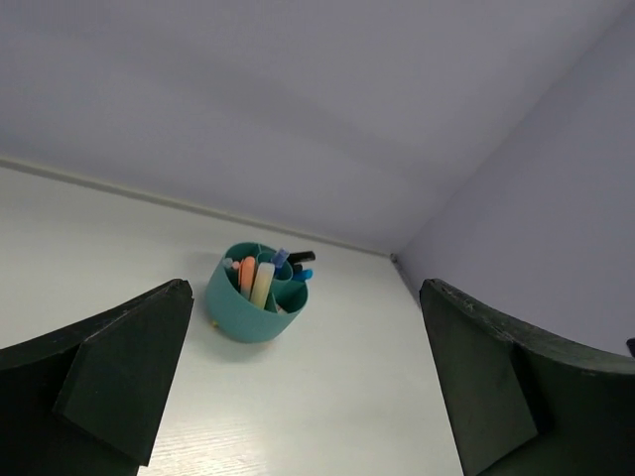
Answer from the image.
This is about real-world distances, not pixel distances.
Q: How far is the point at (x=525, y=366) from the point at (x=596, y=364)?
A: That's roughly 1.3 cm.
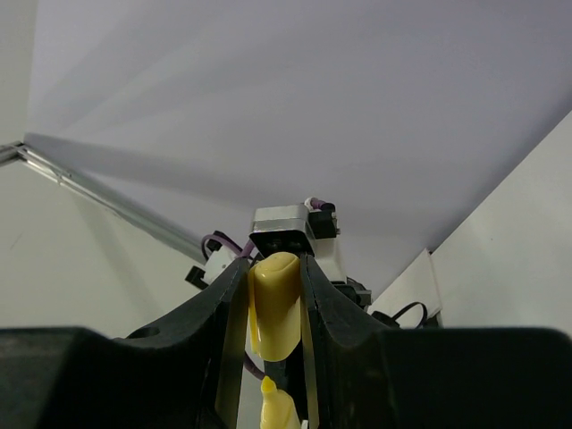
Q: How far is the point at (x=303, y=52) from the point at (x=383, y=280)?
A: That's roughly 50.5 cm.
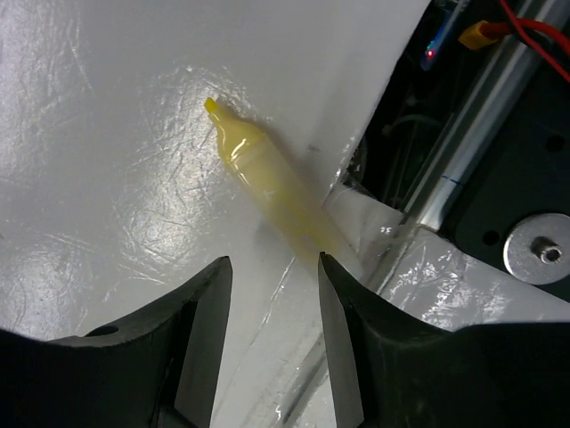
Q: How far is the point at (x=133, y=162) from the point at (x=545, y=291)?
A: That's roughly 18.5 cm.
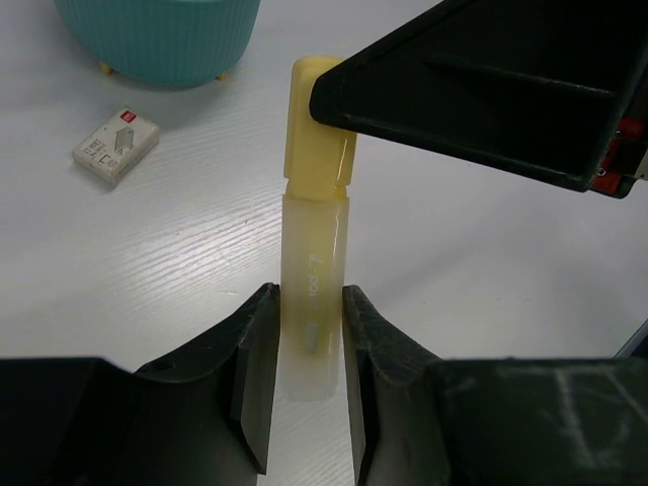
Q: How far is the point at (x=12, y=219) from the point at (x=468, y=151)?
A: That's roughly 27.2 cm.
